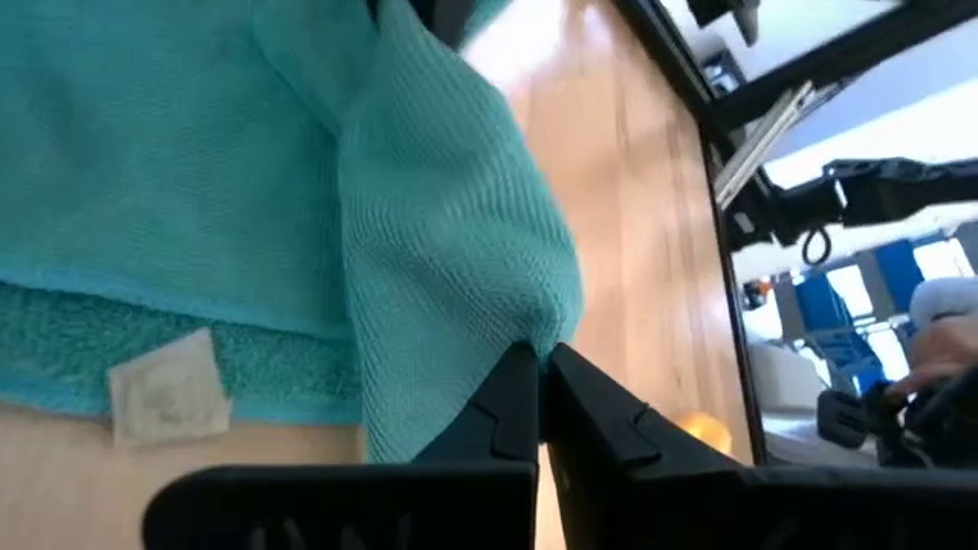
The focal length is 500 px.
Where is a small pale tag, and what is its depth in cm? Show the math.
Pixel: (171, 405)
Opposite edges: (157, 348), (175, 438)
Size in pixels = sqrt((175 - 157)^2 + (438 - 348)^2) = 92 px
True size: about 2.0 cm
Depth = focal length * true size / size in pixels = 500 * 2.0 / 92 = 10.9 cm
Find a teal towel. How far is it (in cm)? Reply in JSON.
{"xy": [272, 188], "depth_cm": 13.6}
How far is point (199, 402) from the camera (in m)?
0.11
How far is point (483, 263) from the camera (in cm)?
10.6
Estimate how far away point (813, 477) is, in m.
0.04
